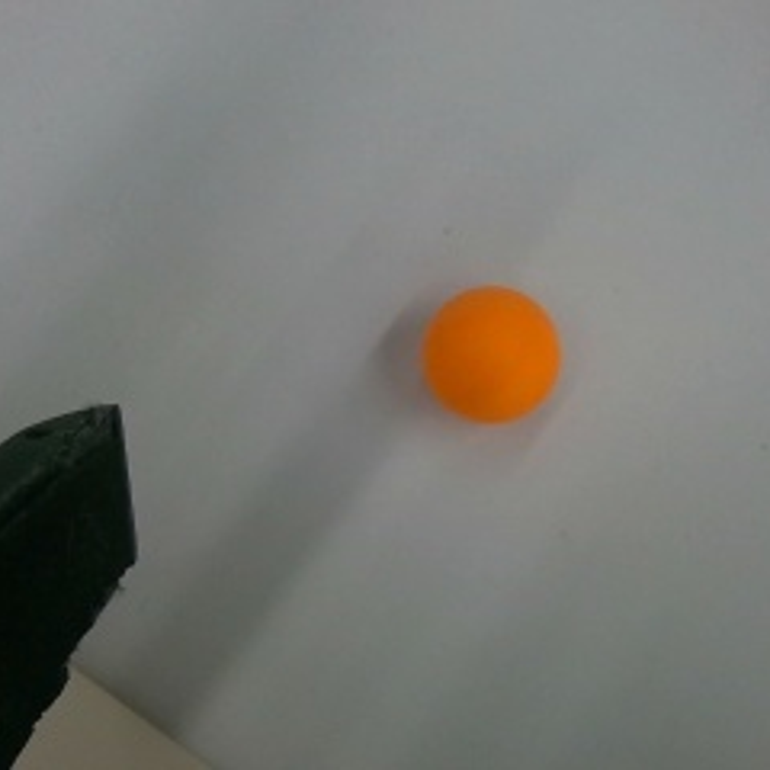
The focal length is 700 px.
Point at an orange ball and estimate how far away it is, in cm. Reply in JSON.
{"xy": [492, 341], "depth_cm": 19.3}
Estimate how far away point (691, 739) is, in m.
0.22
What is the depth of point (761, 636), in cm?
22.4
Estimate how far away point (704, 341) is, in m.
0.23
